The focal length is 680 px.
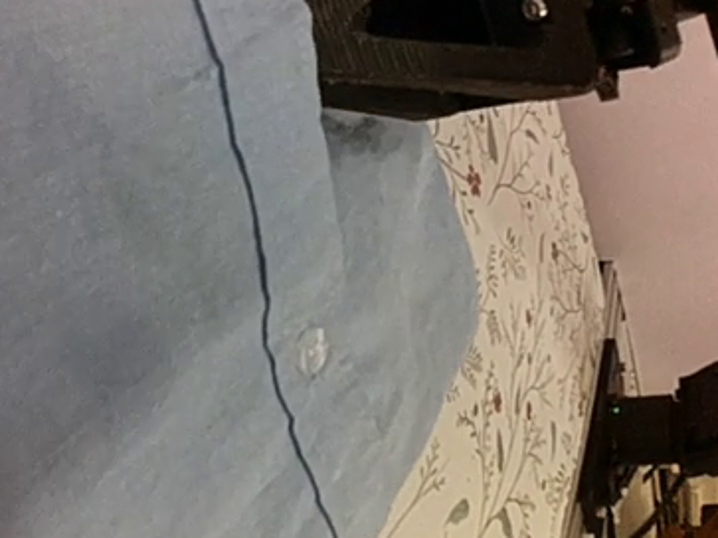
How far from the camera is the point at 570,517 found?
461 mm

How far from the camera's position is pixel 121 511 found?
122 millimetres

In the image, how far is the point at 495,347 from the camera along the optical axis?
1.146ft

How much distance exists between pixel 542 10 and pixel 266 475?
0.440ft

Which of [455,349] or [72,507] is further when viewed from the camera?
[455,349]

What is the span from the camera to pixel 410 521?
247 mm

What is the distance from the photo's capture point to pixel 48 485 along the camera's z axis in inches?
4.20

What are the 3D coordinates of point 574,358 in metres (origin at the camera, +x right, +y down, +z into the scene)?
(0.168, 0.070, 0.503)

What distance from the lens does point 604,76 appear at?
16.3 cm

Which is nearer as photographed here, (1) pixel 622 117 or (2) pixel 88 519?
(2) pixel 88 519

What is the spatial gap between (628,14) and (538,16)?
0.03m

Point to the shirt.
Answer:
[6, 194]

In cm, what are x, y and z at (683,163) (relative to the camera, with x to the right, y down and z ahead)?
(32.2, -10.4, 61.2)

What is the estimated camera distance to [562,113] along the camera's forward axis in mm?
627

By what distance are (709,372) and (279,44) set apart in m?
0.49

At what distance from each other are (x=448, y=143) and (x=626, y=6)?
0.17m

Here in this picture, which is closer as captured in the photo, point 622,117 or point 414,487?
point 414,487

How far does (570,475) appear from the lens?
46.4cm
